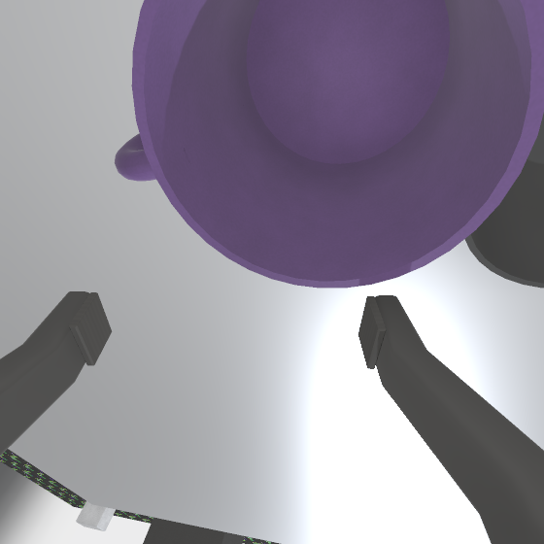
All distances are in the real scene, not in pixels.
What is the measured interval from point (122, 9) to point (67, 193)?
12.5 cm

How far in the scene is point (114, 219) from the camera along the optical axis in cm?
24.0

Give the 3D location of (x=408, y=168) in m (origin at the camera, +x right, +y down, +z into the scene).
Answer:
(0.054, -0.041, 0.137)

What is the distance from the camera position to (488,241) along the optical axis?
0.171 metres

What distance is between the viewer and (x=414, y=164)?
13.4cm

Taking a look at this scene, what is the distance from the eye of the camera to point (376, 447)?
368mm

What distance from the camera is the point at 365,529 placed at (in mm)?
549

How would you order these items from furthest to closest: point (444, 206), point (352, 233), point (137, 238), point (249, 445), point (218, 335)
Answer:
point (249, 445) → point (218, 335) → point (137, 238) → point (352, 233) → point (444, 206)

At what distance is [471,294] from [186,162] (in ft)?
0.634

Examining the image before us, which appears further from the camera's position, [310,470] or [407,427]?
[310,470]

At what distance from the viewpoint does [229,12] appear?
0.114 metres

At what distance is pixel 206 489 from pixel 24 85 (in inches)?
24.80

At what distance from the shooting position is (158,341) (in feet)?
1.077

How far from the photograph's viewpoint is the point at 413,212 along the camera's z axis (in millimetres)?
113

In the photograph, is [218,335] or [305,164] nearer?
[305,164]

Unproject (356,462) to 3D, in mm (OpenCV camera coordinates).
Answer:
(99, 224, 402)

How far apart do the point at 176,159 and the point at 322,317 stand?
7.18 inches
